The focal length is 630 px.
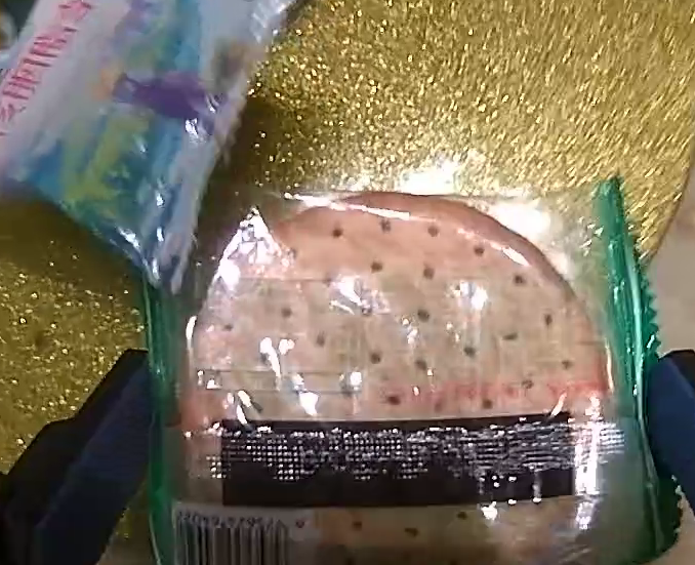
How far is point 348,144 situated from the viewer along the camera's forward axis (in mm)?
142

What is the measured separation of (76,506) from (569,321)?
89mm

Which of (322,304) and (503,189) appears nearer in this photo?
(322,304)

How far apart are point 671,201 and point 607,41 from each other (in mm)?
45

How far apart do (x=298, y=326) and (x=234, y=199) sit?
0.131ft

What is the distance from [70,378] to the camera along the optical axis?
0.446 feet

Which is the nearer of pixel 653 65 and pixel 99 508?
pixel 99 508

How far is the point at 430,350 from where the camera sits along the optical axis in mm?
111

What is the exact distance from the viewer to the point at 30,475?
81mm

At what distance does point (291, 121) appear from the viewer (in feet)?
0.472

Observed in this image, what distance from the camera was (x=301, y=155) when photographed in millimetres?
142

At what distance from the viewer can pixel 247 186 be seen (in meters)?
0.141

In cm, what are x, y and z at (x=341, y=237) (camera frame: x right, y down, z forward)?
(-0.1, -0.8, 11.8)

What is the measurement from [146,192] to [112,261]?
1.48 inches

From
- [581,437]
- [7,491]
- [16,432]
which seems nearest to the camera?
[7,491]

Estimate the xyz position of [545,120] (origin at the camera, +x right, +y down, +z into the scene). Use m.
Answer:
(0.047, -0.038, 0.141)

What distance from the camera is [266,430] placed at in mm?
110

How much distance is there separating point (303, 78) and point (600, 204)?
0.075m

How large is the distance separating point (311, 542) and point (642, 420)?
0.064 meters

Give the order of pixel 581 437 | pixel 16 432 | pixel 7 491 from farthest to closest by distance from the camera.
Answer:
pixel 16 432 > pixel 581 437 > pixel 7 491

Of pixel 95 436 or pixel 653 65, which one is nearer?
pixel 95 436

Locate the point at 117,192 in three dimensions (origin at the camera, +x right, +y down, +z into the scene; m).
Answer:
(-0.043, -0.016, 0.111)

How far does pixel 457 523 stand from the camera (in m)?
0.105
